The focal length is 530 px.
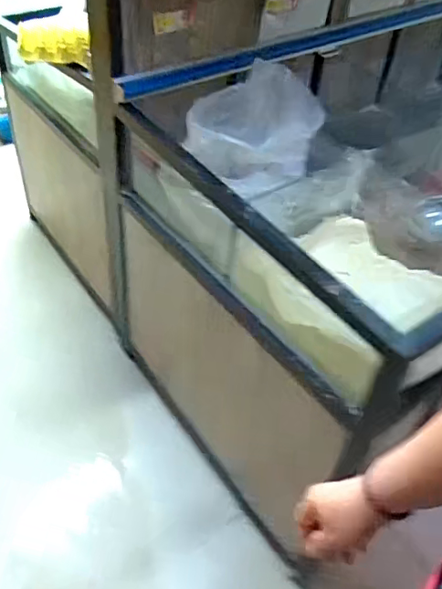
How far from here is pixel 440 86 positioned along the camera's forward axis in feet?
5.14

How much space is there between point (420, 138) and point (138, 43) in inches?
24.94

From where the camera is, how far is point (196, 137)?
93.0cm

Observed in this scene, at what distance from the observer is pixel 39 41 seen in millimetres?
1101

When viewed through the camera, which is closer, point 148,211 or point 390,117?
point 148,211

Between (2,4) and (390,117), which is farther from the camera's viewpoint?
(2,4)

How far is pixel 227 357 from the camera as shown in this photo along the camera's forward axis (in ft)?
4.81

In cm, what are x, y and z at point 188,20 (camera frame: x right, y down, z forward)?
(-6.2, -53.1, 98.9)

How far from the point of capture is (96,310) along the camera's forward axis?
1.64 m

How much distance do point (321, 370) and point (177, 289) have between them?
540 mm

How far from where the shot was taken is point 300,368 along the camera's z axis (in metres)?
0.91

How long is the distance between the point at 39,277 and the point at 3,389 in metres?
0.34

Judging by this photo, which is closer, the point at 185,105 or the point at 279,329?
the point at 279,329

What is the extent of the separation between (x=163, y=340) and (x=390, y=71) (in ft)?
3.16

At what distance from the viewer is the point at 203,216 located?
3.545 ft

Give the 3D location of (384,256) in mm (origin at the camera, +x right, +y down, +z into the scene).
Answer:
(312, -77, 1062)

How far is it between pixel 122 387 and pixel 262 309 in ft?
2.67

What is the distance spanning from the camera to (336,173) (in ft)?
3.26

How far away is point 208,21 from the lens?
102.4 cm

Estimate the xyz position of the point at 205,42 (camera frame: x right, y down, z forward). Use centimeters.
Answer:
(-3.1, -54.3, 110.8)

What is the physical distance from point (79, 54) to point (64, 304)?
74.6cm

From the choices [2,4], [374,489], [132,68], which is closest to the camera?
[374,489]

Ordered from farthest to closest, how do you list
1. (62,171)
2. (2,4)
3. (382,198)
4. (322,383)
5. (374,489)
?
(2,4), (62,171), (382,198), (322,383), (374,489)
